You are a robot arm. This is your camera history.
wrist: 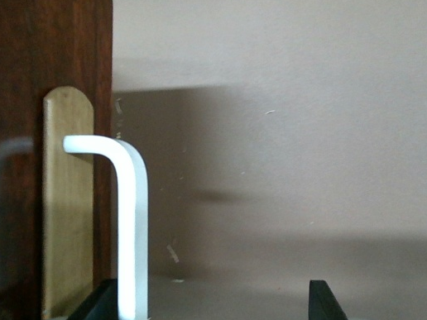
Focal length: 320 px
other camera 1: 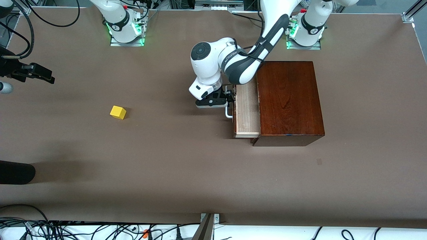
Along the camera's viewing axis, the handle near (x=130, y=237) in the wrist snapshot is 135 millimetres out.
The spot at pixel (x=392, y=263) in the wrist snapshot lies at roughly 235 millimetres from the camera.
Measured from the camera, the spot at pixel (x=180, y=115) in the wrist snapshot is 283 millimetres away.
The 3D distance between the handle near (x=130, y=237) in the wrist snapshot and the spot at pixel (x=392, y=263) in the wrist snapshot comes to 205 millimetres.
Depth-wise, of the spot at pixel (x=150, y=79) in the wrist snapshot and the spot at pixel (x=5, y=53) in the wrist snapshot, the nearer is the spot at pixel (x=5, y=53) in the wrist snapshot.
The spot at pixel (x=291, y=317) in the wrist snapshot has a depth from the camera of 257 millimetres.
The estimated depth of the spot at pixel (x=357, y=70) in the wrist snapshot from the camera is 243 millimetres.
